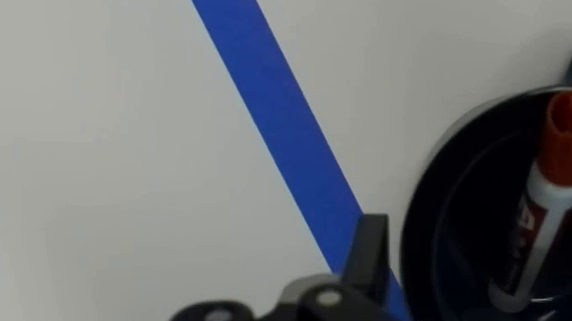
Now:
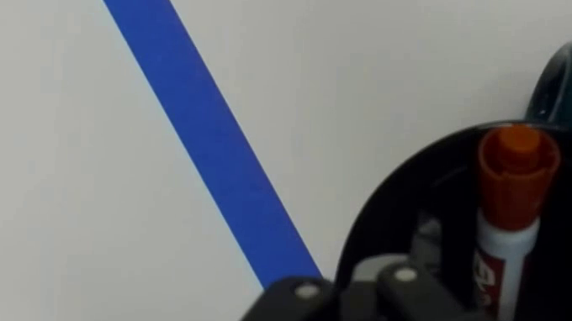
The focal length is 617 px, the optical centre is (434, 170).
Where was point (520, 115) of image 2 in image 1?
[563, 69]
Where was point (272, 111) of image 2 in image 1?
[324, 48]
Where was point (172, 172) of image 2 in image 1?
[225, 102]
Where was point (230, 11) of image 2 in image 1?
out of view
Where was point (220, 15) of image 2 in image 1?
out of view
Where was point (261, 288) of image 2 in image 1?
[306, 217]
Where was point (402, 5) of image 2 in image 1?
out of view
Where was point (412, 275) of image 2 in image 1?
on the gripper
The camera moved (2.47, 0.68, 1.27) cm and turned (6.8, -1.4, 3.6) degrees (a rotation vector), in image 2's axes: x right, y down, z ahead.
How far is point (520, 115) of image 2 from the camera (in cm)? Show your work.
Match in image 1: (563, 69)
Lens distortion: small
Corrected for the turn = (563, 69) rotated by (-6.8, 1.4, -3.6) degrees = (573, 134)
Disparity in x = 573 − 520 = 53 px
Pixels from centre = 573 − 434 = 139 px
Depth = (focal length × move right − pixels from centre × move ahead) ÷ disparity = (617 × 2.47 − 139 × 1.27) ÷ 53 = (1523.99 − 176.53) ÷ 53 = 1347.46 ÷ 53 = 25.4 cm
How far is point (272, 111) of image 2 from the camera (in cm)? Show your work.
Match in image 1: (324, 48)
Lens distortion: small
Corrected for the turn = (324, 48) rotated by (-6.8, 1.4, -3.6) degrees = (336, 129)
Disparity in x = 336 − 272 = 64 px
Pixels from centre = 336 − 434 = -98 px
Depth = (focal length × move right − pixels from centre × move ahead) ÷ disparity = (617 × 2.47 − (-98) × 1.27) ÷ 64 = (1523.99 − (-124.46)) ÷ 64 = 1648.45 ÷ 64 = 25.8 cm
